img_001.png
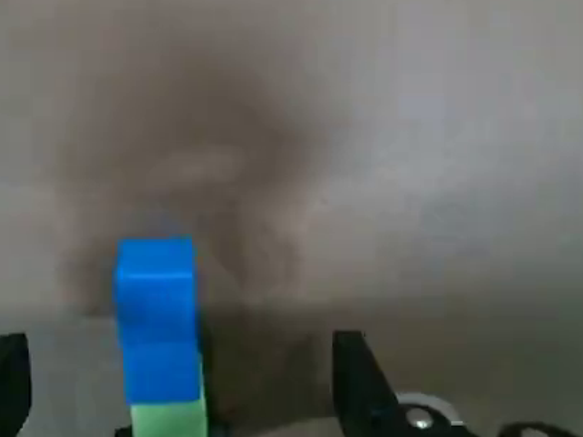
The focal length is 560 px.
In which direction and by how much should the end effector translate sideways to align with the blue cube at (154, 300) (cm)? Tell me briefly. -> 0.6 centimeters left.
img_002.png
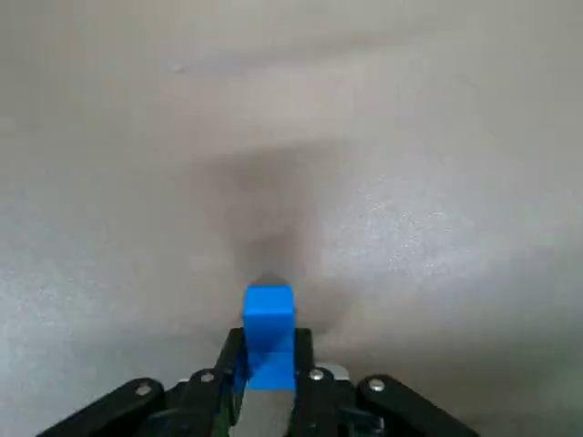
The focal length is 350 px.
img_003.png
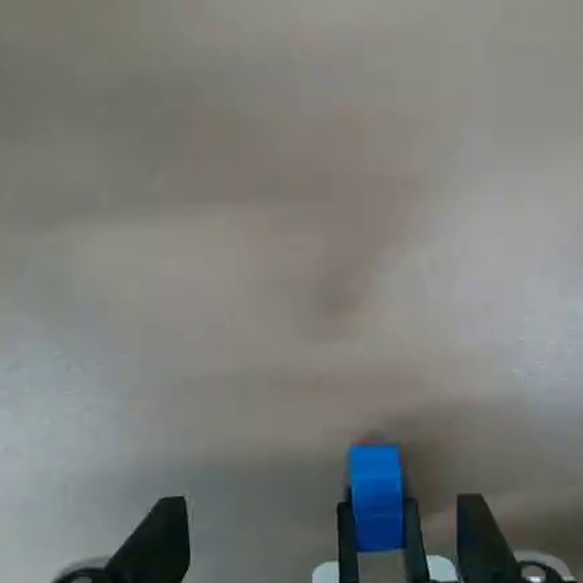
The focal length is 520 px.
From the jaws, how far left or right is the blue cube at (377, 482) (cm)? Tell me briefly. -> About 1.7 centimeters right, I think.
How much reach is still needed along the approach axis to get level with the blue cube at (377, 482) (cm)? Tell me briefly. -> Around 3.1 centimeters forward.
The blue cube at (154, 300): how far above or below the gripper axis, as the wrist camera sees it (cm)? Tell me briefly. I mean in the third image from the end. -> About 2.2 centimeters up.
